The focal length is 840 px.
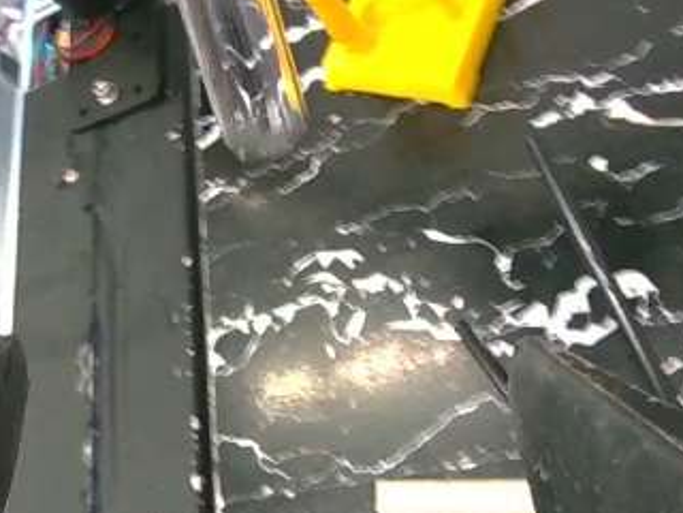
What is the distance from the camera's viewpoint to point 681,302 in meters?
0.329

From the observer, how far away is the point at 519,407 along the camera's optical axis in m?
0.146

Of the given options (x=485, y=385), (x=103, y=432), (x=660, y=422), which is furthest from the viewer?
(x=103, y=432)

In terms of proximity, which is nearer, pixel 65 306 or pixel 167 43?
pixel 65 306

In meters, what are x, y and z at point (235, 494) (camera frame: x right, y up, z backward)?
(-0.048, -0.108, -0.376)

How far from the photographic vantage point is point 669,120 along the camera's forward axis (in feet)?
1.169

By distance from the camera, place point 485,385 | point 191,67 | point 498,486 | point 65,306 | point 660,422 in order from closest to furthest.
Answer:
point 660,422
point 498,486
point 485,385
point 65,306
point 191,67

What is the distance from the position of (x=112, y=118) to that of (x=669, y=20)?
11.81 inches

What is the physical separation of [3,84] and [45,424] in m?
0.248

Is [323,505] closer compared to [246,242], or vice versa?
[323,505]

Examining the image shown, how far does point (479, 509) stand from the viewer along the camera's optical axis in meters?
0.324

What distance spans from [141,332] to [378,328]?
0.130 meters

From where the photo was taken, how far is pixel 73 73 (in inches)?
20.10

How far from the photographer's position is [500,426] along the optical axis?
1.117 ft

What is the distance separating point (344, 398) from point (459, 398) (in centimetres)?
5.2

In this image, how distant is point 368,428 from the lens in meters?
0.362

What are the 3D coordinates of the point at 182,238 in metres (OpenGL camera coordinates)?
(-0.085, 0.010, -0.439)

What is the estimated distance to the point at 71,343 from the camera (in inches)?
17.40

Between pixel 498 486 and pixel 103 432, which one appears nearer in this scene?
pixel 498 486

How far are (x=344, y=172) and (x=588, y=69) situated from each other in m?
0.121

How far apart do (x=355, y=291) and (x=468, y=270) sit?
0.053m

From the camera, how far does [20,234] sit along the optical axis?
1.599ft

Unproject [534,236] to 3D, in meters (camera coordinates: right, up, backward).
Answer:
(0.081, 0.009, -0.363)
